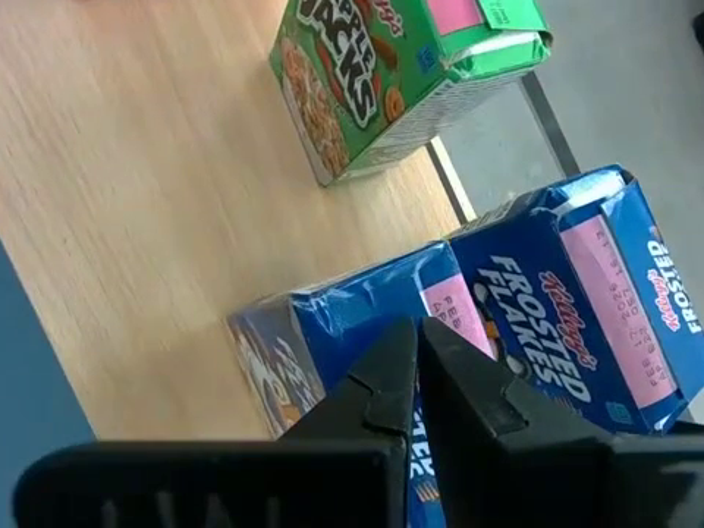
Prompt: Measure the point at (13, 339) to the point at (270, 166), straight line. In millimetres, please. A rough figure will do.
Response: about 137 millimetres

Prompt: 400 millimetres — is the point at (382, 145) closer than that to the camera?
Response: yes

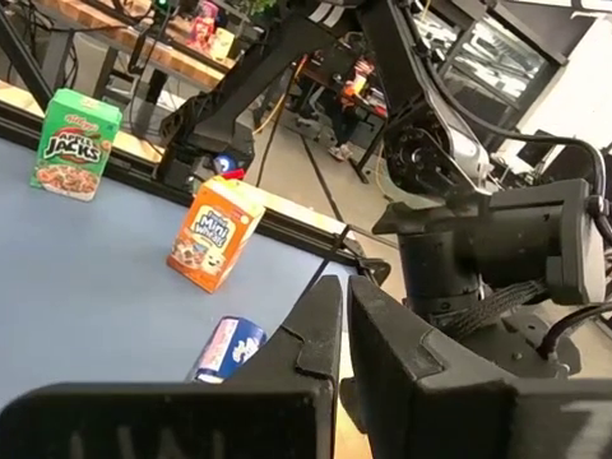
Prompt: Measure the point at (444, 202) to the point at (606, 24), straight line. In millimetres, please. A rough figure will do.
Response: about 5454 millimetres

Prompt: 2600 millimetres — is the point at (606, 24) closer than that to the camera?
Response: no

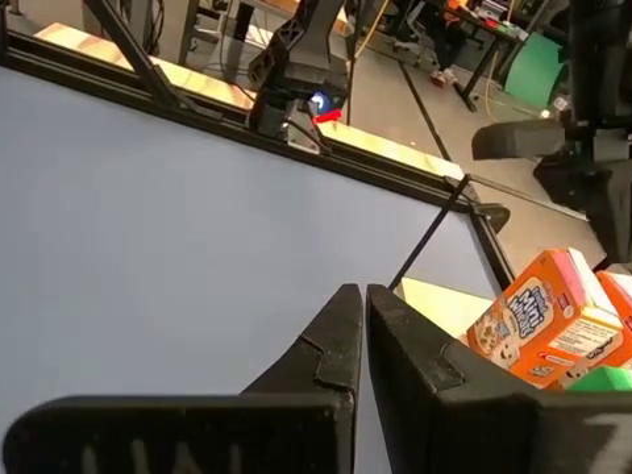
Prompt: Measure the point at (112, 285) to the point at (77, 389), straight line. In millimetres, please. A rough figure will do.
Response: about 98 millimetres

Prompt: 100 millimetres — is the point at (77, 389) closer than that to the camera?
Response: no

